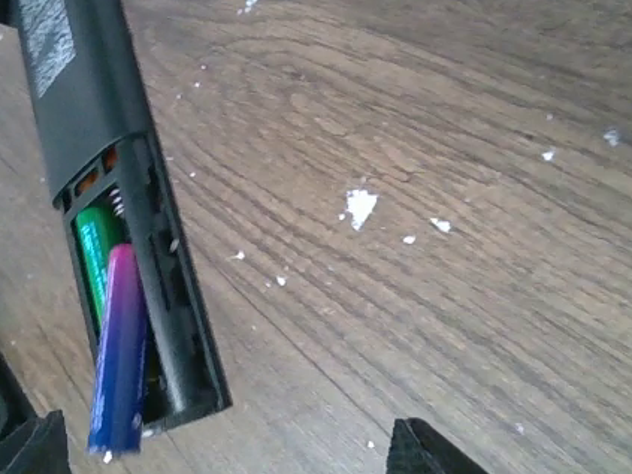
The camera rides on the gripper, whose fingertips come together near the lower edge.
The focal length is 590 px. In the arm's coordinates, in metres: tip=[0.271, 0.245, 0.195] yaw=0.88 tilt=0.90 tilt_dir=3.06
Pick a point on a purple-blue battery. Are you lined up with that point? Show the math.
Purple-blue battery: pixel (120, 359)
Going straight down, the gripper lands at: (512, 422)
Gap right in the image ≈ -0.031 m
Gap up in the image ≈ 0.016 m
Image right, in the arm's axes = (cos(yaw), sin(yaw)) = (cos(0.88), sin(0.88)) = (0.637, 0.771)
Image up, in the arm's axes = (-sin(yaw), cos(yaw)) = (-0.771, 0.637)
Move = gap right * image right + gap up * image up = -0.031 * (0.637, 0.771) + 0.016 * (-0.771, 0.637) = (-0.032, -0.014) m
New position = tip + move = (0.271, 0.245) + (-0.032, -0.014) = (0.239, 0.231) m
Length of the move = sqrt((-0.032)^2 + (-0.014)^2) = 0.035 m
Lined up (within 0.02 m)? 0.035 >= 0.02, so no
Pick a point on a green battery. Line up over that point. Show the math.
Green battery: pixel (97, 225)
Going straight down, the gripper lands at: (512, 422)
Gap right in the image ≈ -0.045 m
Gap up in the image ≈ 0.047 m
Image right, in the arm's axes = (cos(yaw), sin(yaw)) = (cos(0.88), sin(0.88)) = (0.637, 0.771)
Image up, in the arm's axes = (-sin(yaw), cos(yaw)) = (-0.771, 0.637)
Move = gap right * image right + gap up * image up = -0.045 * (0.637, 0.771) + 0.047 * (-0.771, 0.637) = (-0.065, -0.005) m
New position = tip + move = (0.271, 0.245) + (-0.065, -0.005) = (0.206, 0.240) m
Length of the move = sqrt((-0.065)^2 + (-0.005)^2) = 0.065 m
Already lined up (within 0.02 m)? 0.065 >= 0.02, so no
